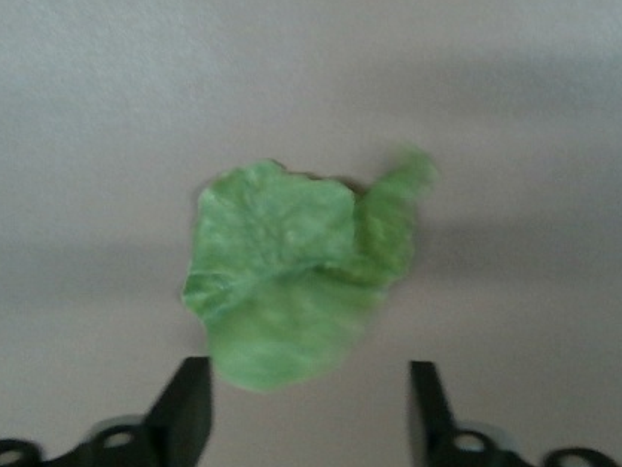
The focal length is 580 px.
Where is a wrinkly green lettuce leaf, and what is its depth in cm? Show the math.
Pixel: (296, 272)
Opposite edges: (187, 282), (408, 263)
Apparent size = √((408 - 187)² + (282 - 263)²) = 222 px
Actual size ≈ 11.5 cm
Distance = focal length × actual size / apparent size = 580 × 11.5 / 222 = 30.0 cm
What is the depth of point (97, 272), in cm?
29.8
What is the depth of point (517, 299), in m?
0.31
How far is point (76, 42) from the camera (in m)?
0.28
